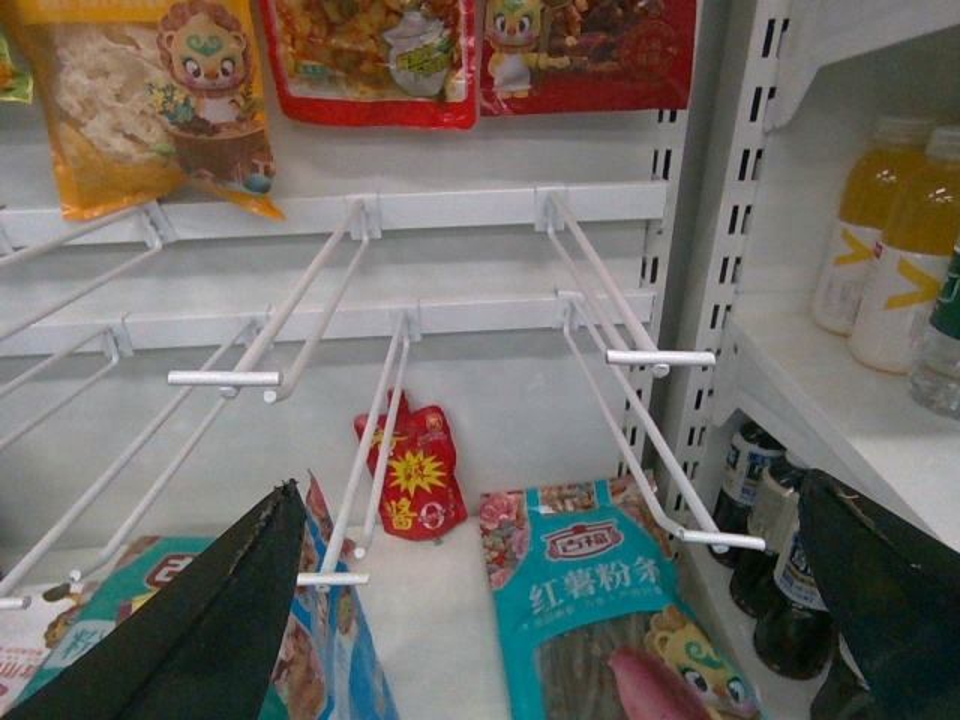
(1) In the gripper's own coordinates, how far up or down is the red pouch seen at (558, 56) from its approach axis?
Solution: 4.7cm up.
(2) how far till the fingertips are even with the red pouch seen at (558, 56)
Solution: 40.2cm.
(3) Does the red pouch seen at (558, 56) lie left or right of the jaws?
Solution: Right.
